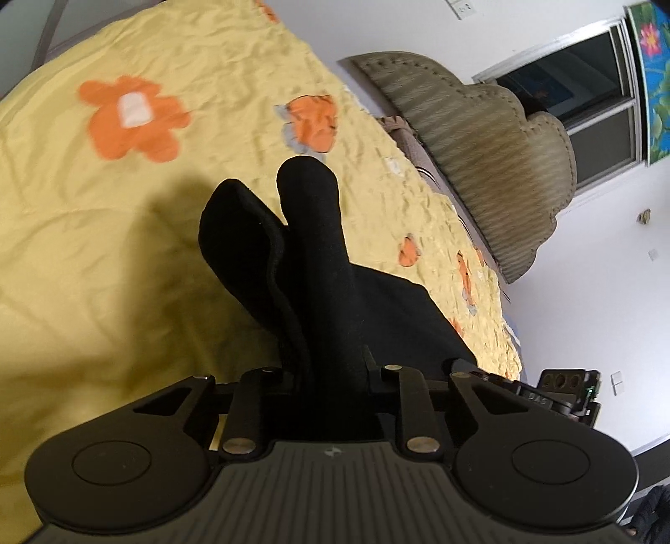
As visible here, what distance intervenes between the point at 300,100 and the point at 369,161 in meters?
0.176

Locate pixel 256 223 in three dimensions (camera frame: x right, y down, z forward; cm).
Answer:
(-3.5, -2.5, 13.6)

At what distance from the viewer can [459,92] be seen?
110.3cm

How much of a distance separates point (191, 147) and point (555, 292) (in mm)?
2518

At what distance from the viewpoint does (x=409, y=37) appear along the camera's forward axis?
94.0cm

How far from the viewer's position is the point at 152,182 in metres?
0.164

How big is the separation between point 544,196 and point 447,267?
1.415 m

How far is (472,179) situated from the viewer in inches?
58.56

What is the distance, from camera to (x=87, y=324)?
0.112 meters

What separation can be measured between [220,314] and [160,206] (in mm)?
76

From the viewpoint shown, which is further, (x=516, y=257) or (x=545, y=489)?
(x=516, y=257)

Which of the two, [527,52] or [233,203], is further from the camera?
[527,52]

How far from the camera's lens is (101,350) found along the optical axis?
11.4cm

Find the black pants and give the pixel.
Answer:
(335, 268)

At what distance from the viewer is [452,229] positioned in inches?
34.47

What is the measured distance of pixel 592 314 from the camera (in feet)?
5.528

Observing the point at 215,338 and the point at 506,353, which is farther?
the point at 506,353

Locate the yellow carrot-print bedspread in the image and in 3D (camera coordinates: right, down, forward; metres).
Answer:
(105, 260), at (-0.117, -0.009, 0.128)

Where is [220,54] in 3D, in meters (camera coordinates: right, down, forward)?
(-0.125, -0.249, 0.264)
